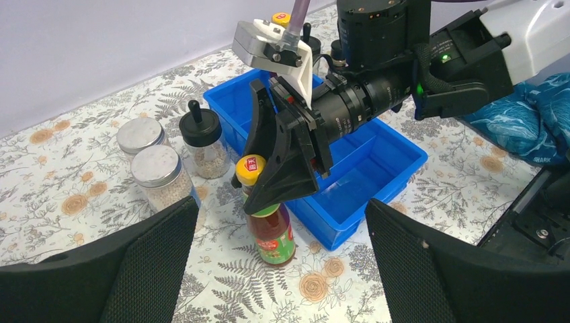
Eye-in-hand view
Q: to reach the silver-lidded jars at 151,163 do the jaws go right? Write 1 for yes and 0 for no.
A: 0
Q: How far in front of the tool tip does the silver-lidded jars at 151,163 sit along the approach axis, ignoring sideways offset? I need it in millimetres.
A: 137
